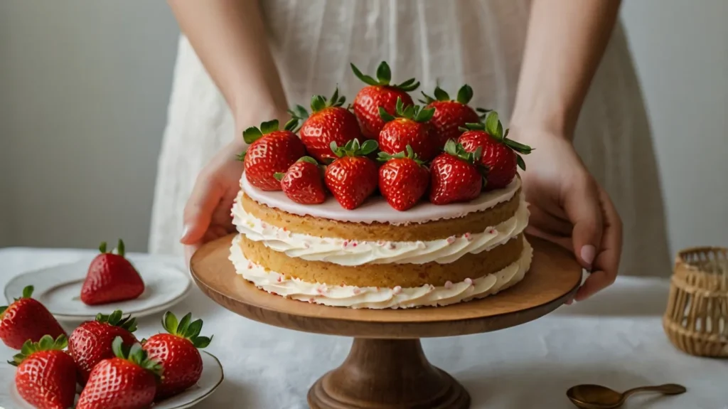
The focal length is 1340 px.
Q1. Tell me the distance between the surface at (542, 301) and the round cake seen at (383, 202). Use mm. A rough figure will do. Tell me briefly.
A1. ~127 mm

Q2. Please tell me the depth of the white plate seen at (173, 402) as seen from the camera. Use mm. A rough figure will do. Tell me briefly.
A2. Depth: 877 mm.

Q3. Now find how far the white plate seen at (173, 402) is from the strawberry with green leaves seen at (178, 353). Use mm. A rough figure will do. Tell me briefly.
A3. Straight line: 32 mm.

